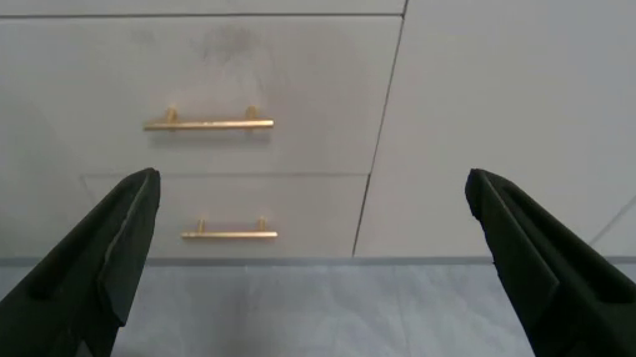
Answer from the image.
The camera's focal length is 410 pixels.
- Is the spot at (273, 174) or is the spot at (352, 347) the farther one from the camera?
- the spot at (352, 347)
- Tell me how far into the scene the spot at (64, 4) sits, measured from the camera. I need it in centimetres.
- 40.4 centimetres
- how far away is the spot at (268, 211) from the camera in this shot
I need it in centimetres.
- 70.9 centimetres
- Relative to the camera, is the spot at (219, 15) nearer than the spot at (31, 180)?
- yep
